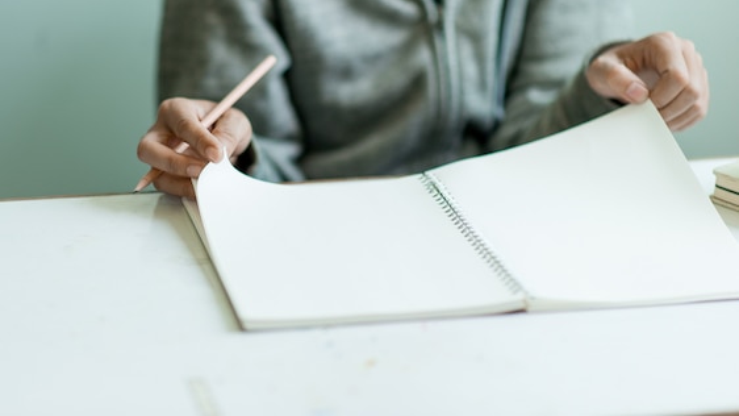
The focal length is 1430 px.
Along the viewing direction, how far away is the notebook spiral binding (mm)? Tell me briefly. It's roughly 1107 millimeters from the lens.
